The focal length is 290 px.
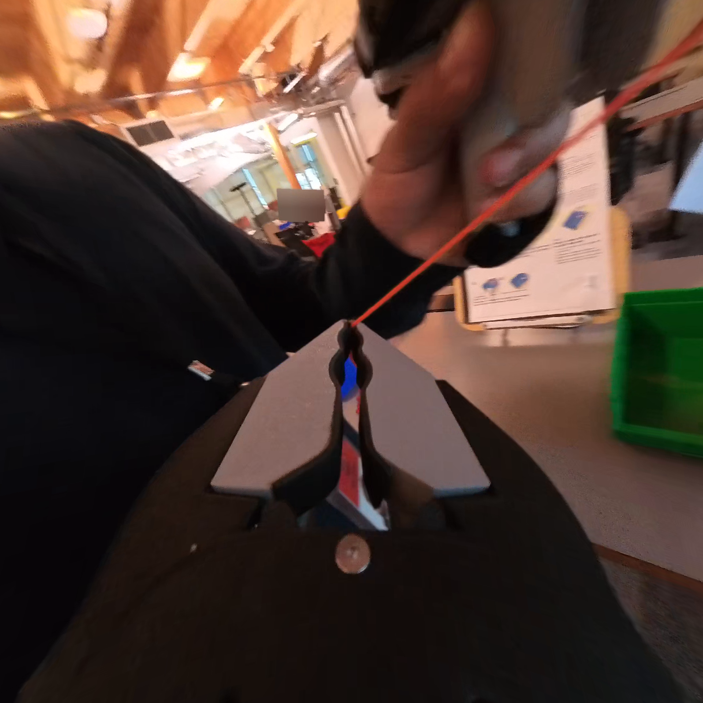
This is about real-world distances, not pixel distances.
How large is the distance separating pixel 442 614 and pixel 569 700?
1.6 cm

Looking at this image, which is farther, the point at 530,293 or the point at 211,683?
the point at 530,293

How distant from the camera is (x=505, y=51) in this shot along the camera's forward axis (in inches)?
3.44

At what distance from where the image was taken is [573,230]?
62.3 cm

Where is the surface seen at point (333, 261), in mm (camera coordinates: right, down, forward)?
(-16, -77, 252)

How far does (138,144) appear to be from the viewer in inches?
157.17

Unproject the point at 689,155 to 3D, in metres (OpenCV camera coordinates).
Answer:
(3.393, -1.971, 2.960)

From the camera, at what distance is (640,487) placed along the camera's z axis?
1.323 ft

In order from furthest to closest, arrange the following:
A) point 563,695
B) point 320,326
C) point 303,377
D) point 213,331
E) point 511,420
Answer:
point 511,420 > point 320,326 > point 213,331 > point 303,377 > point 563,695

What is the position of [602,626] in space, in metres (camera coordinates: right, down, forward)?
(0.038, 0.042, 0.045)

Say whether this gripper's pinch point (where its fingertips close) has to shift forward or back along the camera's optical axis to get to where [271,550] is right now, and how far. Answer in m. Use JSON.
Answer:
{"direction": "back", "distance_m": 0.103}

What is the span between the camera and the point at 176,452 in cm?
7.2

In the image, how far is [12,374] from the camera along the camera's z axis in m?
0.16

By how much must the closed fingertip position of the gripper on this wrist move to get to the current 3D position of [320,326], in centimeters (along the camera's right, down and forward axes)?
(-3.2, -1.3, 16.1)

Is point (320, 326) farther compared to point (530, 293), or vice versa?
point (530, 293)

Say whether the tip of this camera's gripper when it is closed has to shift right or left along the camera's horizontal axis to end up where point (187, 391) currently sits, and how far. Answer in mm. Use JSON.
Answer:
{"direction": "left", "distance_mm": 119}

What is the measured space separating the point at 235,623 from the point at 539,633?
4.3cm

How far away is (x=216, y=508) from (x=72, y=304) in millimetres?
206

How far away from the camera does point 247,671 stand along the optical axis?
0.04m

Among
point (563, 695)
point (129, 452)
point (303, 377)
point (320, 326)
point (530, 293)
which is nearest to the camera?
point (563, 695)

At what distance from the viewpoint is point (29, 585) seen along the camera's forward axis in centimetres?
13.5

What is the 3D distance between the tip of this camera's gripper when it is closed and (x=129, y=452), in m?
0.15

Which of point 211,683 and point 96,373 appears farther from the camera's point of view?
point 96,373

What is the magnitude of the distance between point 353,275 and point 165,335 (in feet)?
0.48

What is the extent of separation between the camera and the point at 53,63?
112.97 inches

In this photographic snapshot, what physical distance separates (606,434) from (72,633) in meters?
0.63

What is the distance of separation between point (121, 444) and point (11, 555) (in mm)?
58
